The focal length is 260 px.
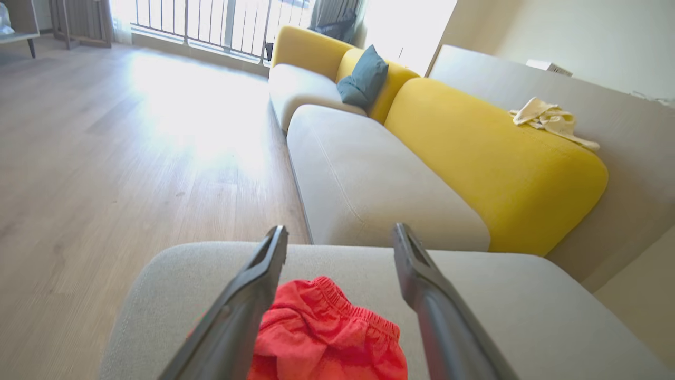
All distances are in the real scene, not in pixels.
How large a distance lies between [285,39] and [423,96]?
1.59m

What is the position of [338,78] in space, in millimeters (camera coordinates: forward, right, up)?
(2342, 22, 1001)

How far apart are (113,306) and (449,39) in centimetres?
208.8

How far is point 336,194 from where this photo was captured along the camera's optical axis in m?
0.79

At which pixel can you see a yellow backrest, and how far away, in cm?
(490, 153), 90.3 cm

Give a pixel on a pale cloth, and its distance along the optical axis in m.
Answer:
(548, 119), 0.841 m

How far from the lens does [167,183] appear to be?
1.08 m

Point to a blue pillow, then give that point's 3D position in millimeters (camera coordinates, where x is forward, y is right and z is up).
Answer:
[364,79], at (1655, 180, 701)

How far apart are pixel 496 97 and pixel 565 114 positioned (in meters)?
0.42

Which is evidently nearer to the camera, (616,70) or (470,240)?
(470,240)

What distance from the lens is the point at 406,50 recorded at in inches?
77.12

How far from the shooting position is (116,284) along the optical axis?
2.274 feet

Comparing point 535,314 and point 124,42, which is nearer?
point 535,314

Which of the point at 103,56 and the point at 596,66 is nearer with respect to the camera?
the point at 596,66

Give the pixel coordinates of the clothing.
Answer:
(327, 337)

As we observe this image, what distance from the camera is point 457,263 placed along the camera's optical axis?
60.3 cm

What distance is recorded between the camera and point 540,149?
0.78 metres

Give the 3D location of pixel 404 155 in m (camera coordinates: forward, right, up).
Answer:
(1.113, 0.290, 0.145)

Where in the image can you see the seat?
(475, 301)

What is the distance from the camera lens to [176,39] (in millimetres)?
2775

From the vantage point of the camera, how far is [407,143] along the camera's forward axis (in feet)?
4.40

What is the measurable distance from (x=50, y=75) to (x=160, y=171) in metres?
1.32
